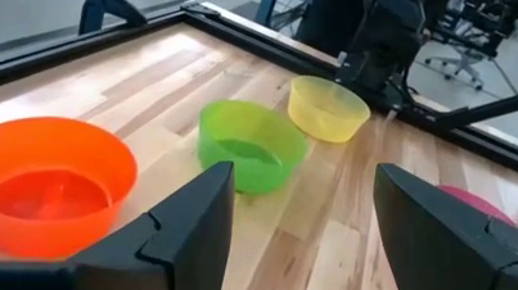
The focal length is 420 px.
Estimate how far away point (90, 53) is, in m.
0.552
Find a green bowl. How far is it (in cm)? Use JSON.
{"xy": [250, 137], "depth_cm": 49.2}
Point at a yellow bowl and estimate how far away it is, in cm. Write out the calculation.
Position in the image: (327, 125)
Edge pixels: (291, 91), (357, 128)
Apparent size = sqrt((357 - 291)**2 + (128 - 91)**2) = 76 px
Physical size ~ 10.3 cm
Depth = focal length * physical size / apparent size = 420 * 10.3 / 76 = 56.9 cm
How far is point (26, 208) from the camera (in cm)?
31.0
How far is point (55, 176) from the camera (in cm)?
34.6
